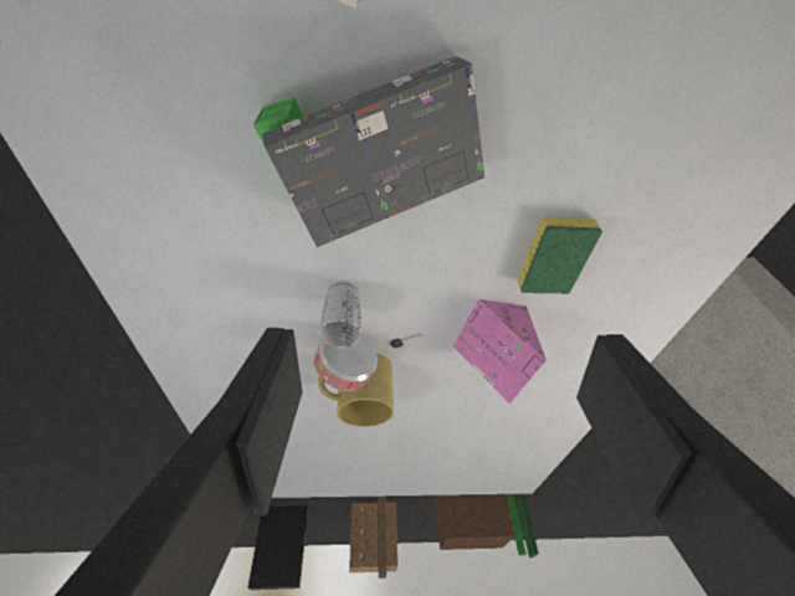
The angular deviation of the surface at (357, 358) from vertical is 0°.
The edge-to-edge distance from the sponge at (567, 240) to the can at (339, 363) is 21.7 centimetres.
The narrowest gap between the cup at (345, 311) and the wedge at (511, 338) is 16.1 centimetres.
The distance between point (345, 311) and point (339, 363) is 9.6 centimetres.
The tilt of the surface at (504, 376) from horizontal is 52°.
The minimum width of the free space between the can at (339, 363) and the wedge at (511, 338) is 12.5 centimetres.
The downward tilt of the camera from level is 44°.
